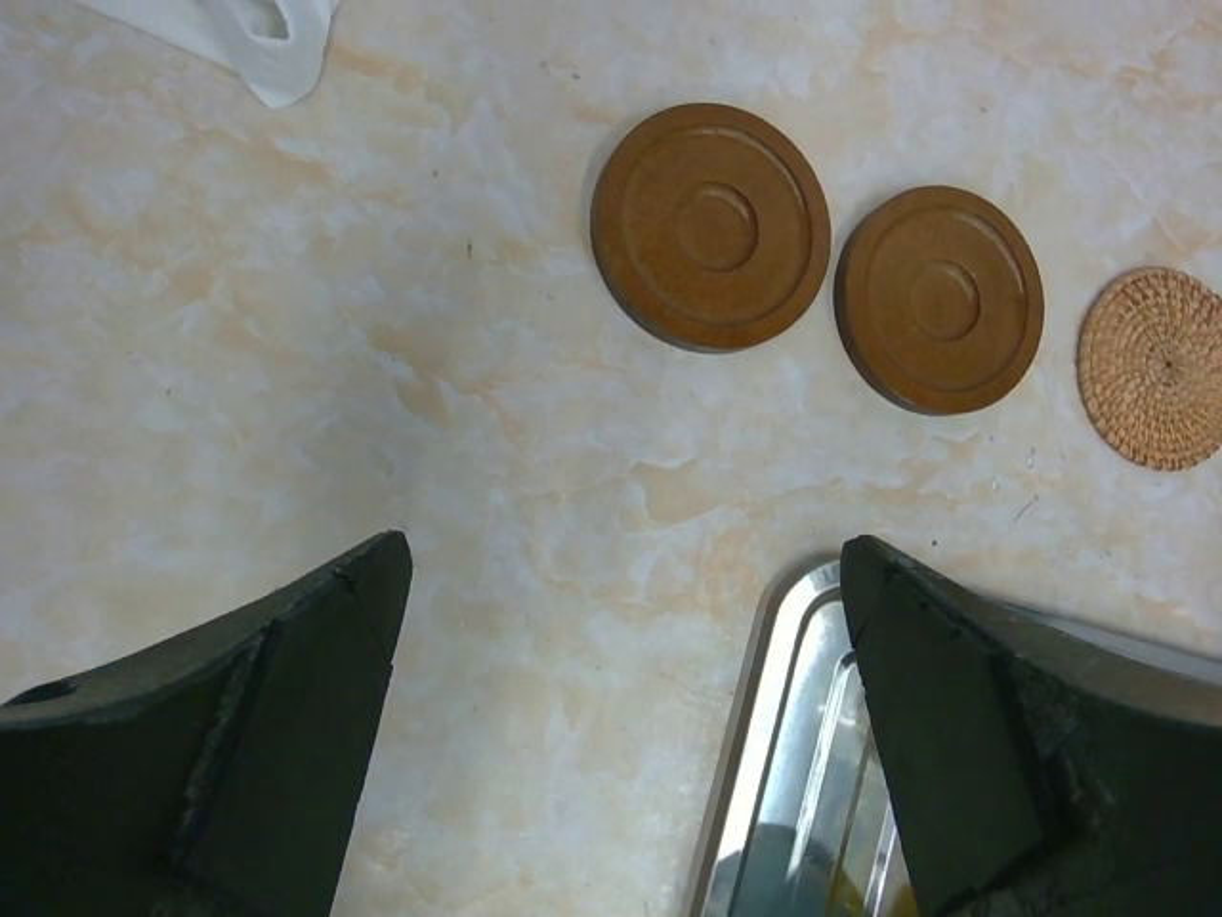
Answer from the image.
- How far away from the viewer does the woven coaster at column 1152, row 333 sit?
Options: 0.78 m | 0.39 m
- 0.39 m
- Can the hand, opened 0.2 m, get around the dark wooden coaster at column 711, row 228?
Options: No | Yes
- Yes
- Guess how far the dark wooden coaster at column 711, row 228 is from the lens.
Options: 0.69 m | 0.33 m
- 0.33 m
